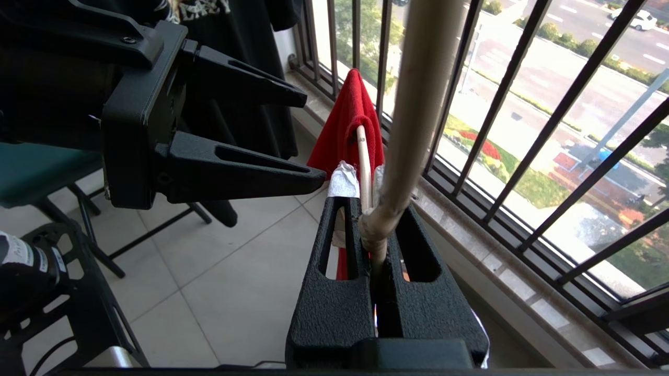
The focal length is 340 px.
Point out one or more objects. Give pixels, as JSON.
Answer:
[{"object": "hanger", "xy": [413, 104]}]

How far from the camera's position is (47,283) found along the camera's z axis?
1.404 feet
